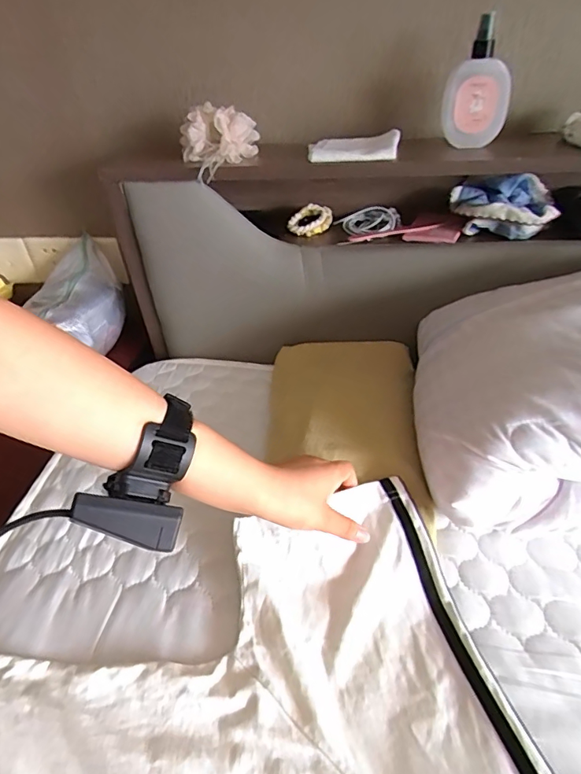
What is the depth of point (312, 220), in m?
0.648
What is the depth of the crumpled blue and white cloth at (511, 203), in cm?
61.6
